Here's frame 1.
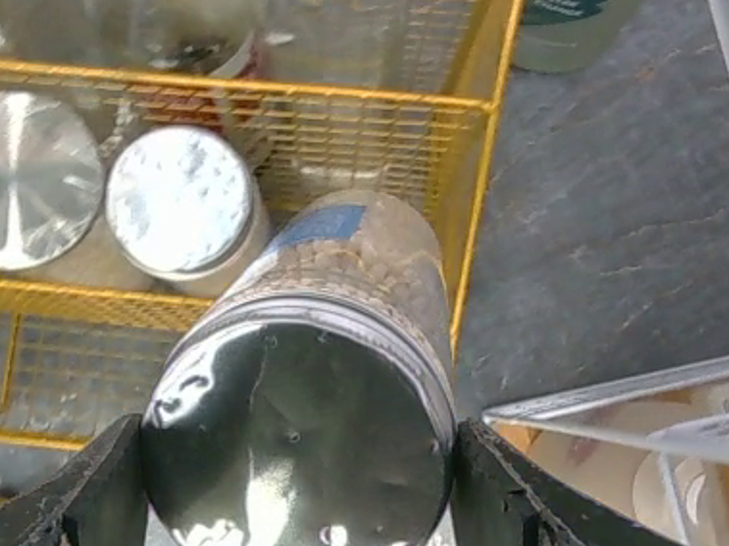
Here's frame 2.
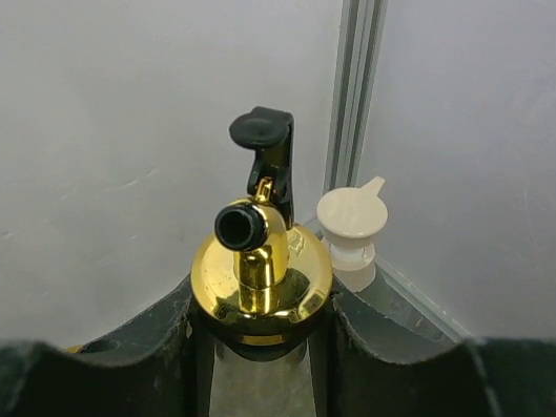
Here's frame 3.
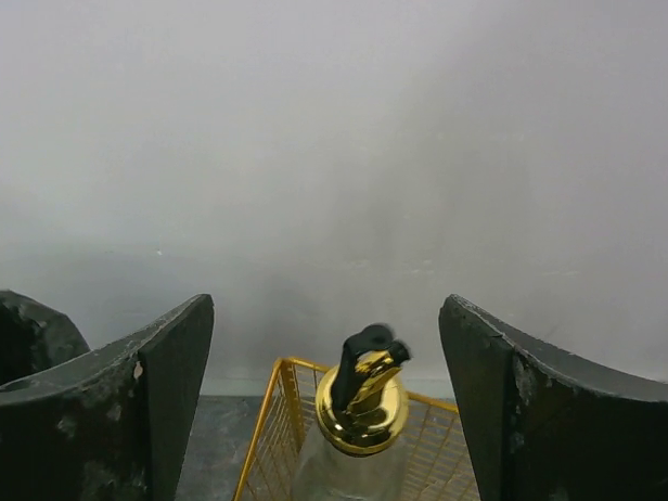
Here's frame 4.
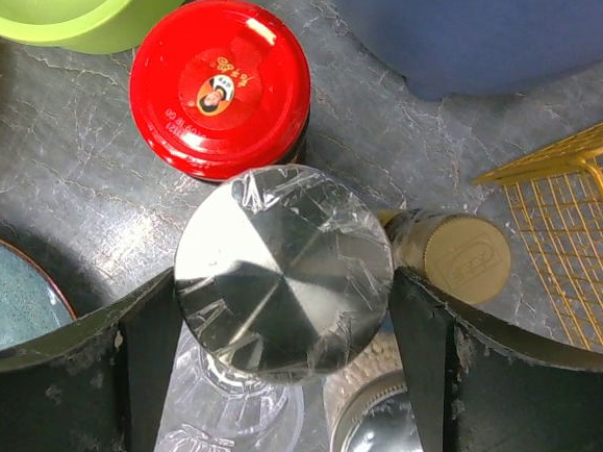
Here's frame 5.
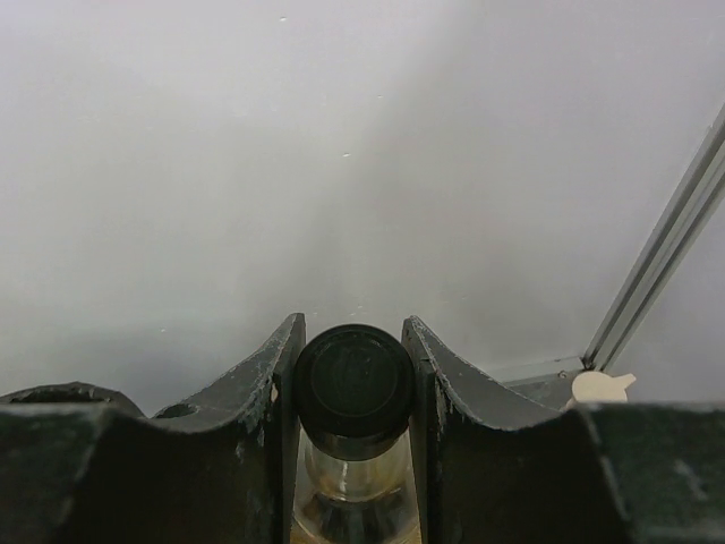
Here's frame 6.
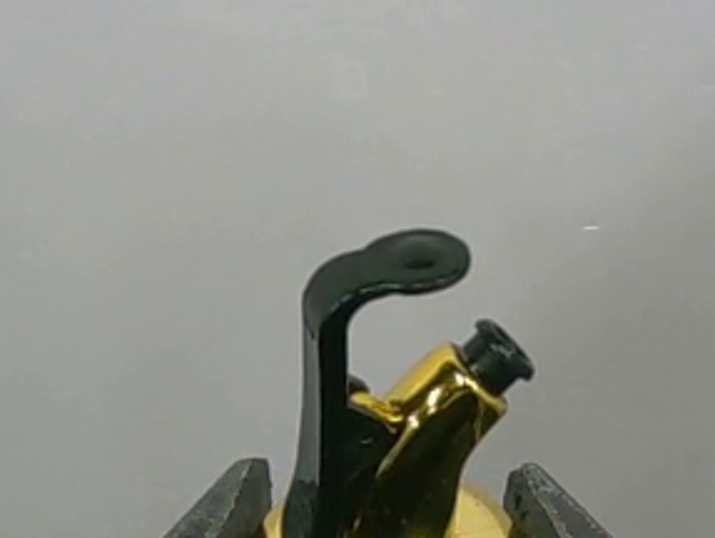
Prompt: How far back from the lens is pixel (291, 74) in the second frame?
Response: 0.401m

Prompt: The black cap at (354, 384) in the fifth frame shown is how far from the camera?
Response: 0.113m

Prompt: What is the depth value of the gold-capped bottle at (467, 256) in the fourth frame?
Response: 0.128m

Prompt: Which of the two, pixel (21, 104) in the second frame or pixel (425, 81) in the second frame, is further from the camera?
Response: Pixel (425, 81) in the second frame

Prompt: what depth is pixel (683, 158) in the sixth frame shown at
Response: 0.319m

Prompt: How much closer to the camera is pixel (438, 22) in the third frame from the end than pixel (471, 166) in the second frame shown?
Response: 0.213m

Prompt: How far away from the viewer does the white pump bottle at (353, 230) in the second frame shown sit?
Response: 0.274m

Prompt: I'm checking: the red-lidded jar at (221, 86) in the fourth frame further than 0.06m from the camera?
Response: Yes

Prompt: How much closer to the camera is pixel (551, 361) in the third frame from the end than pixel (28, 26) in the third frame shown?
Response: 0.175m

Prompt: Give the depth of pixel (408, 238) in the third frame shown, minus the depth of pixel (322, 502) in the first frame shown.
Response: 0.223m

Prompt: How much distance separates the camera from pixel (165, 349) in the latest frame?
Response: 0.353m

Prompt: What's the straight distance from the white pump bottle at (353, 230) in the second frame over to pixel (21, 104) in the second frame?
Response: 0.237m

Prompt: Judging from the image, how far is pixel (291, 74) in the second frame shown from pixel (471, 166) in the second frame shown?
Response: 0.192m

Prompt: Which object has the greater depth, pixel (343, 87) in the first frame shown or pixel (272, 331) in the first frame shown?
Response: Pixel (343, 87) in the first frame shown

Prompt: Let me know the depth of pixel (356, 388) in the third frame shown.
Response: 0.135m

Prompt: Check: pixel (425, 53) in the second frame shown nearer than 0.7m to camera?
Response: Yes

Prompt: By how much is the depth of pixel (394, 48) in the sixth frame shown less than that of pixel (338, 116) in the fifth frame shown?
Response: 0.063m

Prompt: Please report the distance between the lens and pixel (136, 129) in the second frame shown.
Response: 0.333m

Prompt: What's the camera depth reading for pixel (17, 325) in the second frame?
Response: 0.367m

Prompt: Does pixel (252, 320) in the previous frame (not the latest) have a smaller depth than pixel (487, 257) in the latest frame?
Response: No

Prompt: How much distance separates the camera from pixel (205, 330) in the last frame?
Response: 0.349m

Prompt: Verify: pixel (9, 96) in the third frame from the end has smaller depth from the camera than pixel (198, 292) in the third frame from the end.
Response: No

